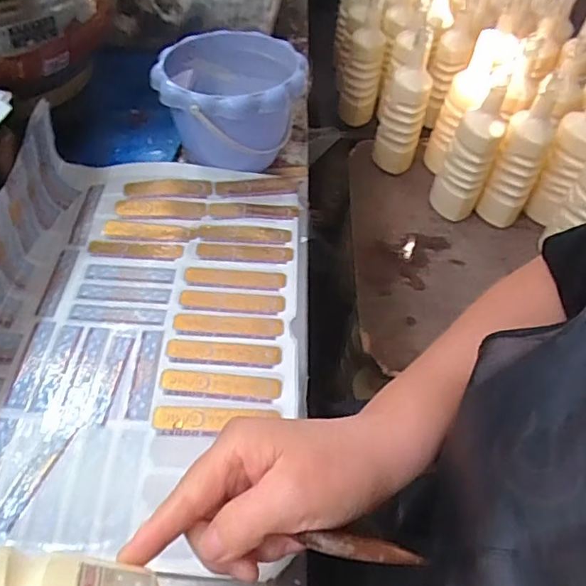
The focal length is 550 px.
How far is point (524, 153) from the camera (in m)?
0.884
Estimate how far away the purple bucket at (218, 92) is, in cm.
60.2
